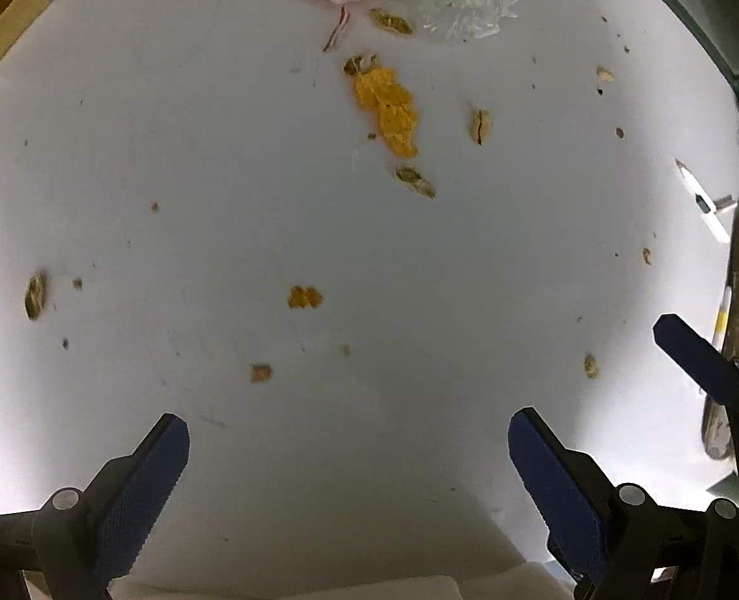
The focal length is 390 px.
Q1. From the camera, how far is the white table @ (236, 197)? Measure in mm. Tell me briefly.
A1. The white table @ (236, 197) is at a depth of 209 mm.

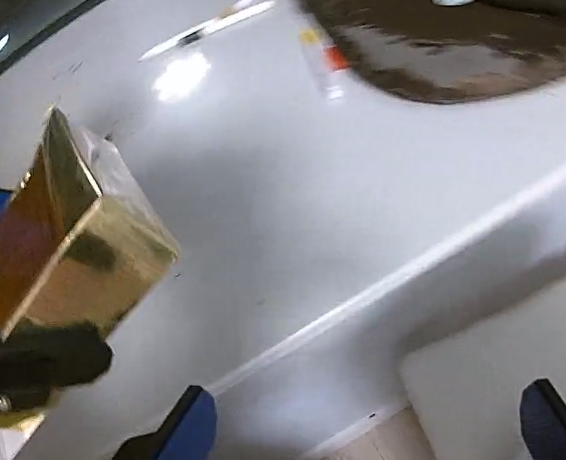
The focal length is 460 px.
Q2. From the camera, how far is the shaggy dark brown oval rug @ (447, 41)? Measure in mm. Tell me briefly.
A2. The shaggy dark brown oval rug @ (447, 41) is at a depth of 374 mm.

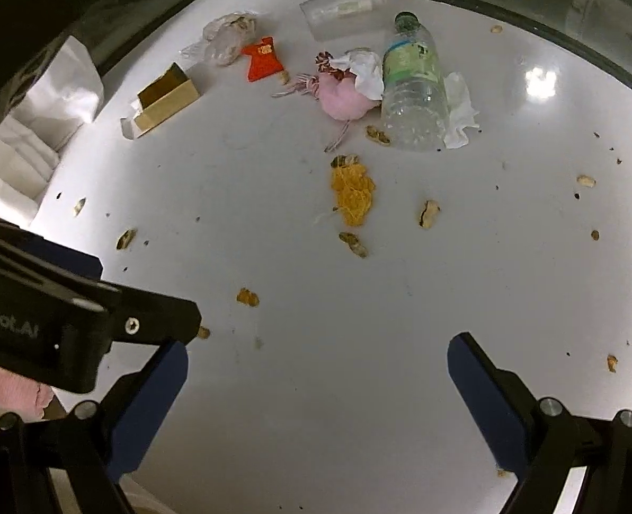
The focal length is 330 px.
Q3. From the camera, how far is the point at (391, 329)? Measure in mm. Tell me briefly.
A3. The point at (391, 329) is at a depth of 232 mm.

